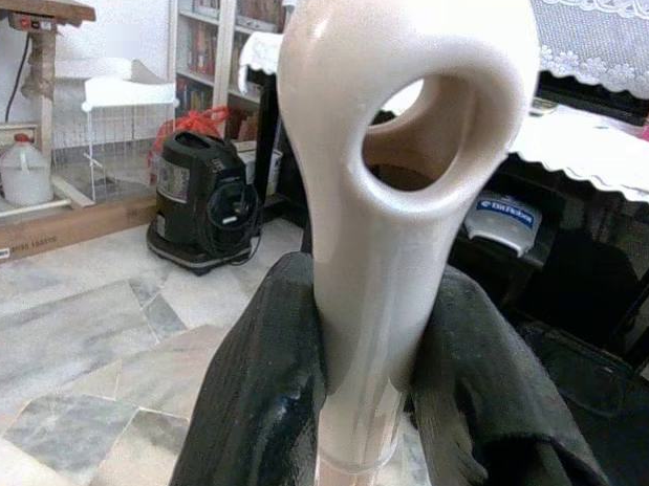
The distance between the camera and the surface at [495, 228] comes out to 1062 millimetres.
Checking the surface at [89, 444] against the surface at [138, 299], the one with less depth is the surface at [89, 444].
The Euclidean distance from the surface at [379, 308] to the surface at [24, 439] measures 1063 millimetres.
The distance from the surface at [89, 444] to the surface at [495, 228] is 1031 millimetres.
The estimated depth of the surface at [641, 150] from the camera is 933 millimetres.
